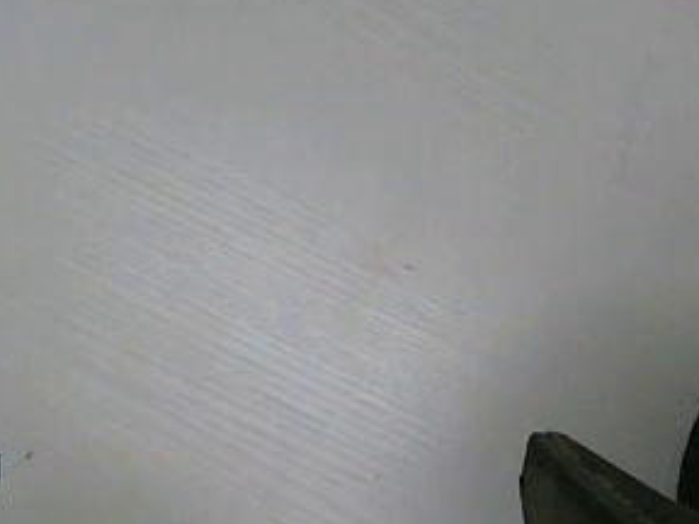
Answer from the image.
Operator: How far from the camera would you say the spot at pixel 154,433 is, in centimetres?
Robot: It's 35.0 cm away.
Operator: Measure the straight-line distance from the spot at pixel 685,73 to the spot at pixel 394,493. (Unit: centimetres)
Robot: Somewhere around 23.5 cm.
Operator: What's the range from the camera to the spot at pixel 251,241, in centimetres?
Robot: I'd say 37.7 cm.
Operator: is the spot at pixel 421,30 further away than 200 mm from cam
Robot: Yep
